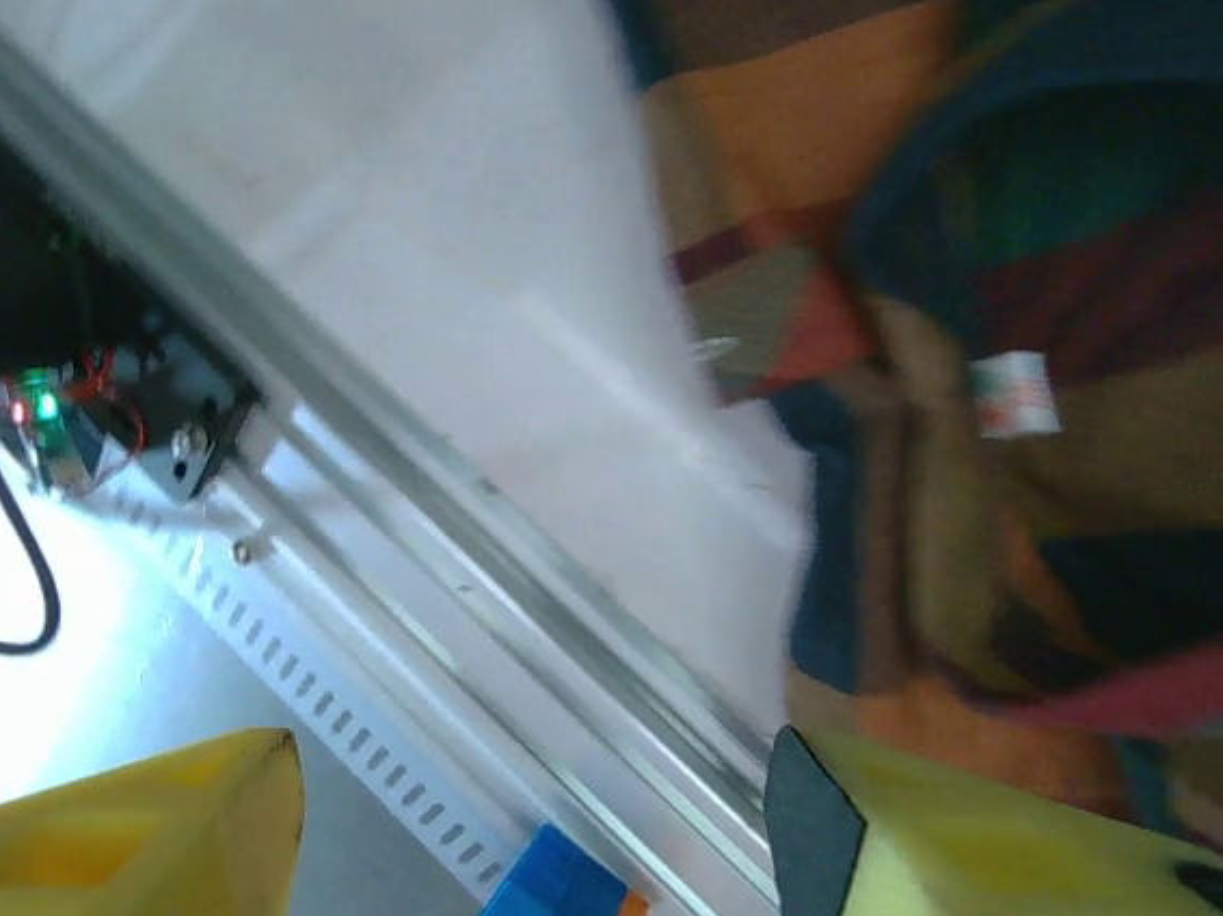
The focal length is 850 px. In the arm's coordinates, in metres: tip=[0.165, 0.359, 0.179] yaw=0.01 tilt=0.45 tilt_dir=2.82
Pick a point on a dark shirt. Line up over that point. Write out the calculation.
Dark shirt: at (966, 314)
Where the gripper would land: (789, 412)
Error right in the picture ≈ 0.040 m
Error up in the picture ≈ 0.036 m
Picture right, in the arm's axes = (cos(yaw), sin(yaw)) = (cos(0.01), sin(0.01)) = (1.000, 0.010)
Picture up, in the arm's axes = (-sin(yaw), cos(yaw)) = (-0.010, 1.000)
Move = error right · picture right + error up · picture up = 0.040 · (1.000, 0.010) + 0.036 · (-0.010, 1.000) = (0.040, 0.036) m
New position = tip + move = (0.165, 0.359) + (0.040, 0.036) = (0.205, 0.395) m
Distance to move = √(0.040² + 0.036²) = 0.054 m
Lined up to begin with (within 0.02 m)? 0.054 ≥ 0.02, so no
